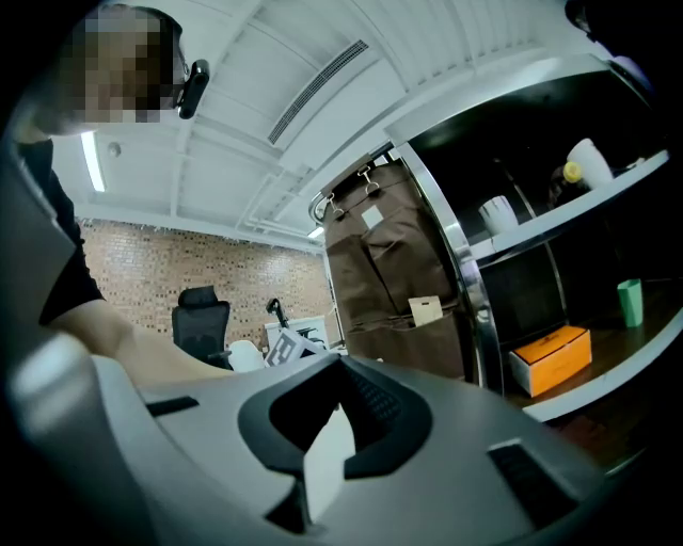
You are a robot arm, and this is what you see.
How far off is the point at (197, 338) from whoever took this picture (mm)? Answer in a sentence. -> From the viewpoint of this photo, the point at (197, 338) is 927 millimeters away.
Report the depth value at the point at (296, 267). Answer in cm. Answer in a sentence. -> Relative to the camera, the point at (296, 267) sits at a depth of 342.5 centimeters.
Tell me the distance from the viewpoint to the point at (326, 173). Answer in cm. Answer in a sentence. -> Seen from the camera, the point at (326, 173) lies at a depth of 217.7 centimeters.
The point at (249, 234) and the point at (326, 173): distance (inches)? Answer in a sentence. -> The segment joining the point at (249, 234) and the point at (326, 173) has a length of 71.8 inches.
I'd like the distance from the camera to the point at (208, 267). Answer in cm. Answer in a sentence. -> The point at (208, 267) is at a depth of 216.4 centimeters.
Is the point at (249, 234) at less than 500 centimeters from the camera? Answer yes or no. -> Yes
